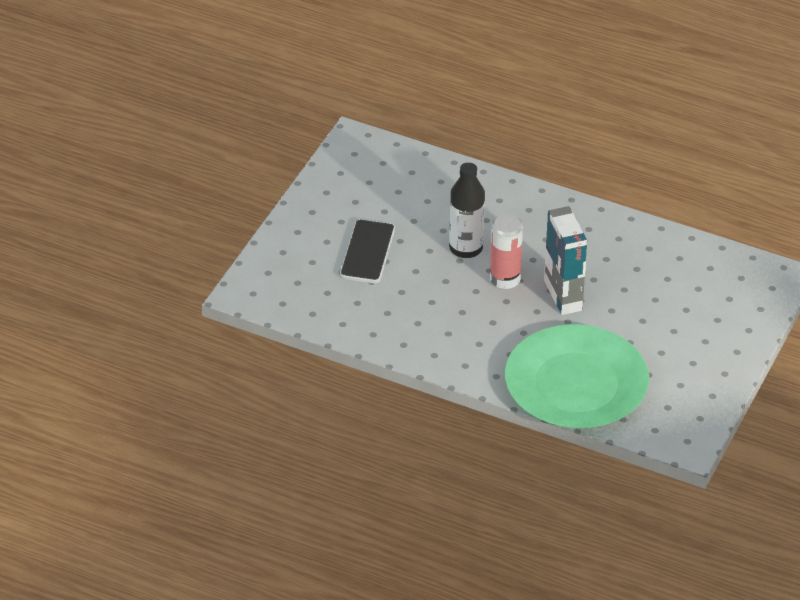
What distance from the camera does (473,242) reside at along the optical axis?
5.40 meters

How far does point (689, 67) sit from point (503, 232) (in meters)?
1.59

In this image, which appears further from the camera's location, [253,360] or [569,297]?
[253,360]

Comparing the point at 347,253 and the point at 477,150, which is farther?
the point at 477,150

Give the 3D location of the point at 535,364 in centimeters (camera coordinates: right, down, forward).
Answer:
(22.8, 10.9, 522.6)

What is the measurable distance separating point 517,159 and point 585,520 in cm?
101.7

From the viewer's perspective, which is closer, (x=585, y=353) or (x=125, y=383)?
(x=585, y=353)

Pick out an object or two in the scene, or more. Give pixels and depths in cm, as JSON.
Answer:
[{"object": "box", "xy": [565, 260], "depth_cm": 523.0}, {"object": "plate", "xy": [577, 376], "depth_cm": 521.1}]

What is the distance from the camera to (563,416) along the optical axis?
5.13 m

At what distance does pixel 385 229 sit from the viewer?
5.46m

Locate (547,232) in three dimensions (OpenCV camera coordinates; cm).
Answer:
(25.2, -11.5, 529.5)

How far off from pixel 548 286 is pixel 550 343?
0.14 metres

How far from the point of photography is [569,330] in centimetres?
527.0

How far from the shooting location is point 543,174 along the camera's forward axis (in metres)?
6.50

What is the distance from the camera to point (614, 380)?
5.21m

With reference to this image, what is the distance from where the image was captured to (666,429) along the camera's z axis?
16.832 ft

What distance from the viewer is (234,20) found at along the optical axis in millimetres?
6851

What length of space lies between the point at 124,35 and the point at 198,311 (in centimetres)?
88.5
